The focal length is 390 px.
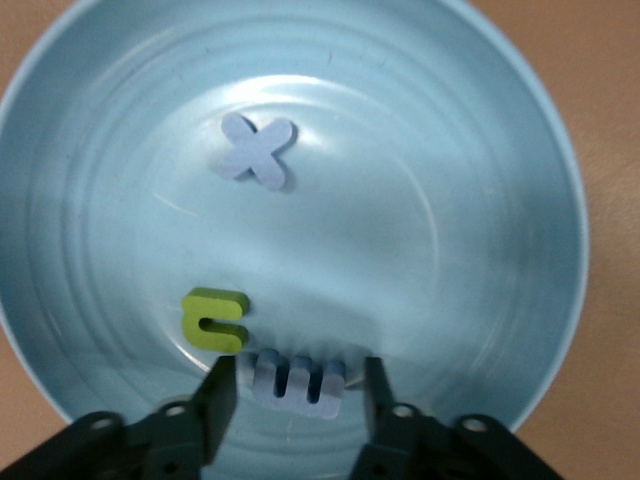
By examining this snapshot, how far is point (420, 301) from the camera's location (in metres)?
0.150

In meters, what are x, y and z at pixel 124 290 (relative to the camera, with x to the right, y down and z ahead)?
(-0.080, 0.019, 0.155)

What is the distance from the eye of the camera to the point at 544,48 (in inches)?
5.02

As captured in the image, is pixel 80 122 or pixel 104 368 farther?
pixel 104 368

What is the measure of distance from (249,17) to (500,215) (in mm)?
105

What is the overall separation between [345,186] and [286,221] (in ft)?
0.083

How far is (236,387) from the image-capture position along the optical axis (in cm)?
16.3

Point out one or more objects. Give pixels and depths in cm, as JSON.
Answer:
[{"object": "blue m-like letter", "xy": [299, 385], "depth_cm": 15.7}, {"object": "green c-like letter", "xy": [194, 326], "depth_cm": 14.9}]

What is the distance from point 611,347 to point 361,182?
0.398 feet

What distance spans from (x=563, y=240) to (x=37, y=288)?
0.184 metres

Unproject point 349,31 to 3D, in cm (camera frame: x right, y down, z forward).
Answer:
(0.8, -6.7, 12.1)

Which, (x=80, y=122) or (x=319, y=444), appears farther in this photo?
(x=319, y=444)

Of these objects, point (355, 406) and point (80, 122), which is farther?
point (355, 406)

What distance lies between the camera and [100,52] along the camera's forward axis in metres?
0.120

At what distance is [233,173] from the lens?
0.455 feet

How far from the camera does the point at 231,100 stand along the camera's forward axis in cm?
13.3

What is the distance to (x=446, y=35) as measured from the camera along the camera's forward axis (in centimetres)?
11.1

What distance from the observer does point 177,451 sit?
9.0cm
